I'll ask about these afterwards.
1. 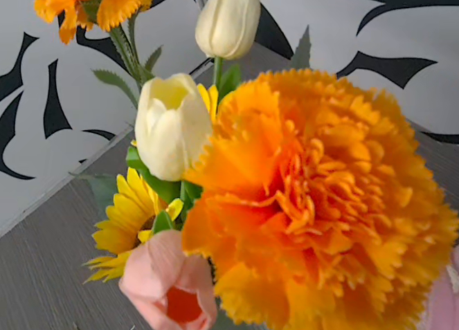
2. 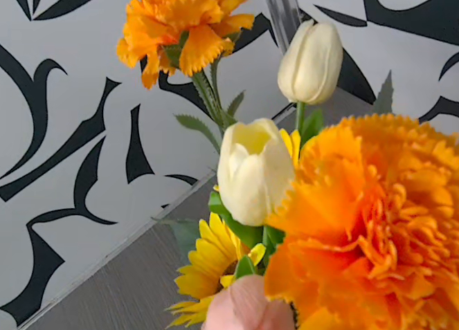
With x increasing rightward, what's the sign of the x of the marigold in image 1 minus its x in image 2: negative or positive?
negative
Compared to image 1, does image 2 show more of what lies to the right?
no
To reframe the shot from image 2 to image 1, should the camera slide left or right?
right
